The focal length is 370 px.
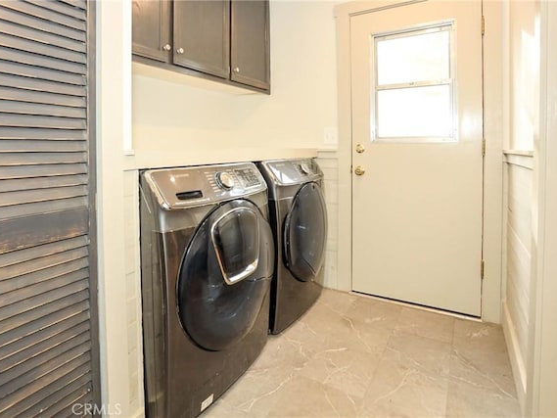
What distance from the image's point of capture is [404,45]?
2.28 metres

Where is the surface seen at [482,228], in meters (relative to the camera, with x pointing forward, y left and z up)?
(2.13, -1.14, -0.11)

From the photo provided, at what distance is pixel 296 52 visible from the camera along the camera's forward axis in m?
2.58

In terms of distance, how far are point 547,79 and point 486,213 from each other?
1.21 m

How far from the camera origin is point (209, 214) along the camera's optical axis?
1.27m

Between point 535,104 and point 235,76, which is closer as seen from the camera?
point 535,104

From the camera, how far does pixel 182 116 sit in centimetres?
246

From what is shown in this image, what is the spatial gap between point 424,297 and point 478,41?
1482mm

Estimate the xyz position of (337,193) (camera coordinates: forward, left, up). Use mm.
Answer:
(2526, -394, 105)

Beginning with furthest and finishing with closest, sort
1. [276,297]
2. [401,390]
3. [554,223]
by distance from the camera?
[276,297], [401,390], [554,223]

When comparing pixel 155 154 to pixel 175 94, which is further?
pixel 175 94

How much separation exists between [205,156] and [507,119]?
5.28 ft

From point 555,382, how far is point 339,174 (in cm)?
164

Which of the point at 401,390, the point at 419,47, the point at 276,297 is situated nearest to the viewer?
the point at 401,390

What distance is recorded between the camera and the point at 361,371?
64.3 inches

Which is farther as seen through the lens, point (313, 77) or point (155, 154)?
point (313, 77)

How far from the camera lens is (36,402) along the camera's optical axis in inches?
35.7

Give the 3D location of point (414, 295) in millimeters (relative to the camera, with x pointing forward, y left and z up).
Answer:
(2348, -845, -536)

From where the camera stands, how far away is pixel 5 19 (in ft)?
2.60

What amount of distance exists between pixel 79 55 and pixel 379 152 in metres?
1.82

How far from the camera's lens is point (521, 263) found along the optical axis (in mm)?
1565

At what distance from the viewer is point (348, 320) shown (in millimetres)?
2128

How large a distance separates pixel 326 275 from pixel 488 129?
1.33 m
